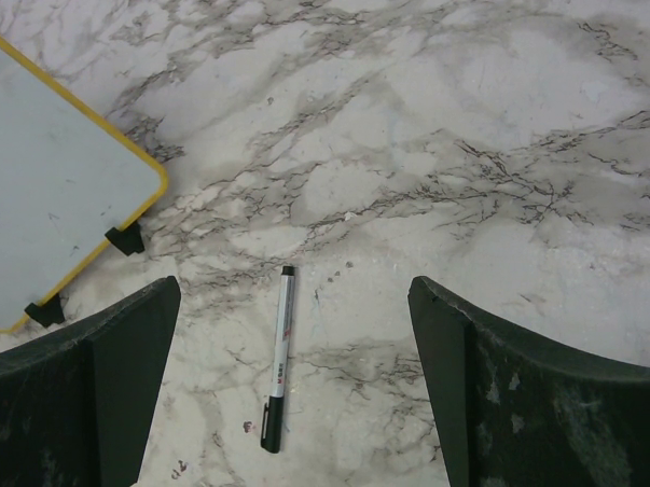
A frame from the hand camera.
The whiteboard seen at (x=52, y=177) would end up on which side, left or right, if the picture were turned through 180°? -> right
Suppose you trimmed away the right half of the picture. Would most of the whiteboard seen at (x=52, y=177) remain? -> yes
